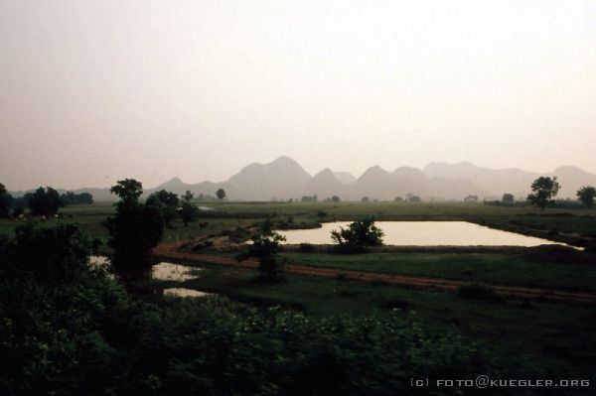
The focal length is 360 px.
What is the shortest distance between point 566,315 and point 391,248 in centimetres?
2907

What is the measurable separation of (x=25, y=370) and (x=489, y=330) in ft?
67.7

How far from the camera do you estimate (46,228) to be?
848 inches

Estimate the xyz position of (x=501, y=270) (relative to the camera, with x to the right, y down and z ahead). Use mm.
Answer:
(19651, 7015, 35281)

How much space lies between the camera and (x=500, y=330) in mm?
19922

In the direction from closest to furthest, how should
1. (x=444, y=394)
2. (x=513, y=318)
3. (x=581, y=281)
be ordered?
(x=444, y=394)
(x=513, y=318)
(x=581, y=281)

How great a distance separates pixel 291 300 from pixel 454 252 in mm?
29475

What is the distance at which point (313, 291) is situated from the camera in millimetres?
30188

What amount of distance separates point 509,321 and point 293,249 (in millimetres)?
34356

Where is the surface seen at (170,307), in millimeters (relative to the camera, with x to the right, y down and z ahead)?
(-9094, 7785, 25984)

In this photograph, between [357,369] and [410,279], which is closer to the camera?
[357,369]

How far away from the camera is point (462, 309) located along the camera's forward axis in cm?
2405

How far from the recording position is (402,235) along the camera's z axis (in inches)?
2808

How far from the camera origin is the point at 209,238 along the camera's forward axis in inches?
2517

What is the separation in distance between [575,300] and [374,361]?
2632 centimetres

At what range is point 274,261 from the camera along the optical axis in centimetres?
3469

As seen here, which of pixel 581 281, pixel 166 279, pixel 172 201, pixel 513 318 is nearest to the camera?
pixel 513 318

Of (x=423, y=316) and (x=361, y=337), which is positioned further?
(x=423, y=316)

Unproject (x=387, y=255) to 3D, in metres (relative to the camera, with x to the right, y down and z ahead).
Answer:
(11.40, 7.31, 46.25)

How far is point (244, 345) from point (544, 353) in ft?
51.8

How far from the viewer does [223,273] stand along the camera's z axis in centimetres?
3872

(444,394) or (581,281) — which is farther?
(581,281)

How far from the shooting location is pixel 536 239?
64.7m
